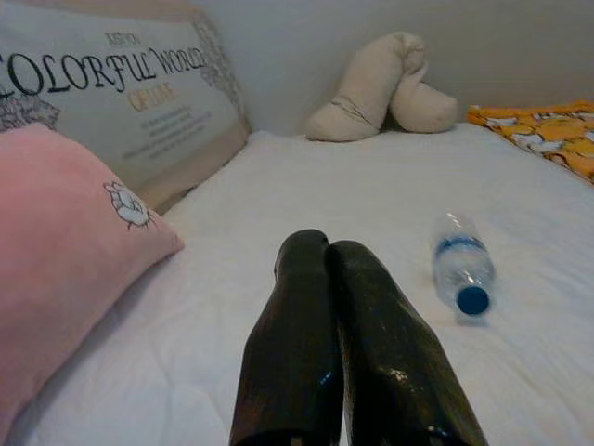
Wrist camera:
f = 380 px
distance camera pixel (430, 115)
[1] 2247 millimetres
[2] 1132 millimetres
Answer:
2
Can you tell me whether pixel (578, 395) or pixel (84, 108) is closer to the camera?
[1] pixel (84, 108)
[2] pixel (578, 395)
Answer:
2
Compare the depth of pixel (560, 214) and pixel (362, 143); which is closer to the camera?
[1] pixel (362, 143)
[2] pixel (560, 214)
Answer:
2
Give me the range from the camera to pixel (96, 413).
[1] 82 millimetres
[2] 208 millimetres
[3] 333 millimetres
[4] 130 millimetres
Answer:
3
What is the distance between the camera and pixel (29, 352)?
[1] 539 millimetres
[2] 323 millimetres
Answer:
2
